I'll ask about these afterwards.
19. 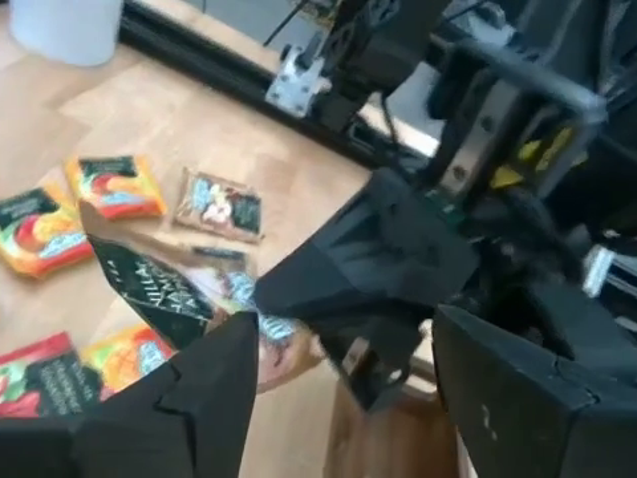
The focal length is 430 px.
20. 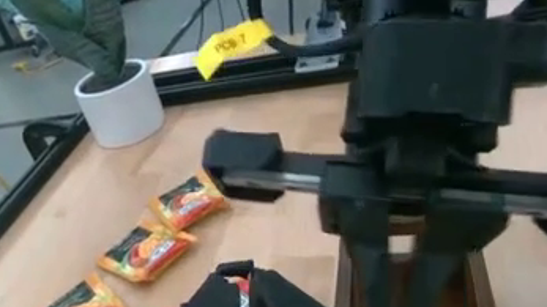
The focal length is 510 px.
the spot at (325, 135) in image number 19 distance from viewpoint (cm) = 51.6
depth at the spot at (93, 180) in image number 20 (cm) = 54.9
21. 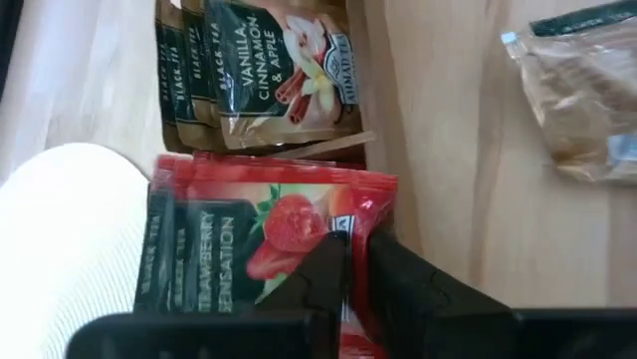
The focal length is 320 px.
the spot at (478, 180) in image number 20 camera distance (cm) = 22.1
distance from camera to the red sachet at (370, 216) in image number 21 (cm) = 10.3
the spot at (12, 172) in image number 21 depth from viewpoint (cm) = 32.5
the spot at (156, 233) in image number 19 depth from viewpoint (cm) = 33.2
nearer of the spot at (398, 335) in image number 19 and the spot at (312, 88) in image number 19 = spot at (398, 335) in image number 19
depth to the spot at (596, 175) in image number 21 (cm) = 12.3
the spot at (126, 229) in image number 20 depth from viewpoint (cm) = 46.2
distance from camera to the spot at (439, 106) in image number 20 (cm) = 18.4
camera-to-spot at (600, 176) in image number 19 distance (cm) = 19.3
